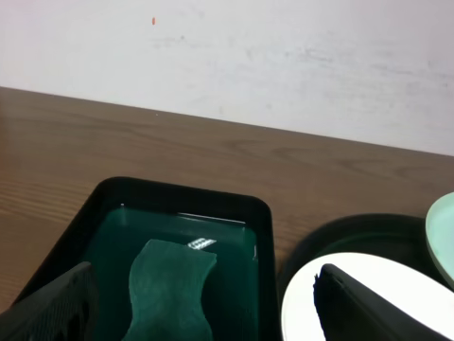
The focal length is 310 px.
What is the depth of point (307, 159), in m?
0.514
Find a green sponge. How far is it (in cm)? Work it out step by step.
Location: (172, 266)
Endpoints: (130, 289), (201, 293)
Size in pixels = sqrt((201 - 130)**2 + (293 - 289)**2) = 71 px
Physical size ~ 5.7 cm
Distance from the camera = focal length * physical size / size in pixels = 310 * 5.7 / 71 = 24.9 cm
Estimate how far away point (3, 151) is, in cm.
44.0
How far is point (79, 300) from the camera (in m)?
0.083
